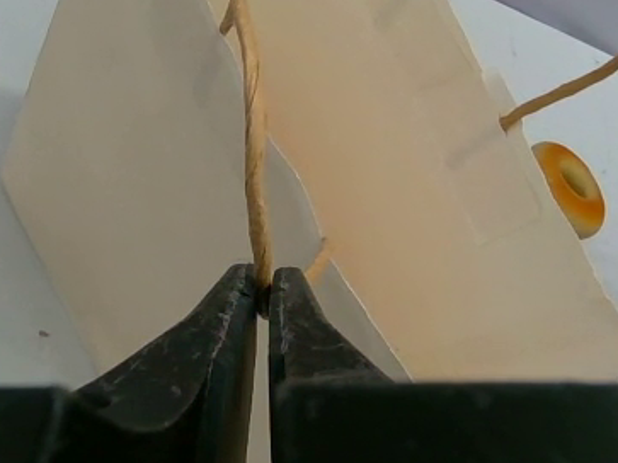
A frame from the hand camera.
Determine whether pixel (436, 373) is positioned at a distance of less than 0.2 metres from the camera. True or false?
false
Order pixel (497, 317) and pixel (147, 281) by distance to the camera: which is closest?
Between pixel (497, 317) and pixel (147, 281), the one closer to the camera is pixel (497, 317).
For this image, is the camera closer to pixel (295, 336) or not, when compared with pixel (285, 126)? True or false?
true
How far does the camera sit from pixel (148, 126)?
The z-distance from the camera to pixel (148, 126) is 0.276 metres.
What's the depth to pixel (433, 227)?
Seen from the camera, pixel (433, 227) lies at a depth of 0.304 metres.
